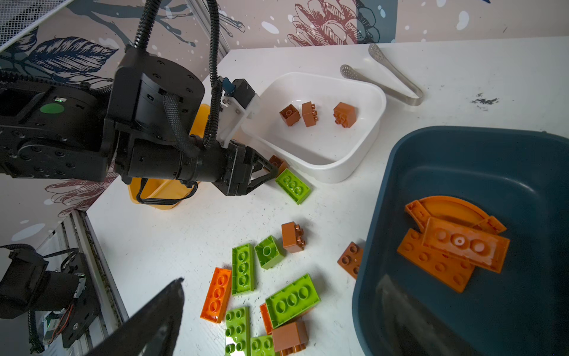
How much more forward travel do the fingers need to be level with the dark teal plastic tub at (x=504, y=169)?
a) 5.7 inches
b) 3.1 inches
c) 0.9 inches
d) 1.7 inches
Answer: a)
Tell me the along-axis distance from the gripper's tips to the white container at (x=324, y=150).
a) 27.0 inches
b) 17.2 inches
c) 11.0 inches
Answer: c)
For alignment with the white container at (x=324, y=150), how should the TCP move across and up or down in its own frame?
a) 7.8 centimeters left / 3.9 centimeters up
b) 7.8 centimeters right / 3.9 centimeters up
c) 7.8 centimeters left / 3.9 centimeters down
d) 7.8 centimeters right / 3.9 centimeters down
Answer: d)
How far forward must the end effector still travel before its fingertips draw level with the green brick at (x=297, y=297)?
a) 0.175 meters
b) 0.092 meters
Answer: b)
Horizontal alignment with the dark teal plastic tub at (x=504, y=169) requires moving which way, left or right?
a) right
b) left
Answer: a)
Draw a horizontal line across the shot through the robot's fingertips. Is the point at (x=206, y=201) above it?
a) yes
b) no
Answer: a)
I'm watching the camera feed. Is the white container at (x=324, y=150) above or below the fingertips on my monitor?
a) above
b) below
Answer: a)
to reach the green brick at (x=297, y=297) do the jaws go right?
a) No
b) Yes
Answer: b)
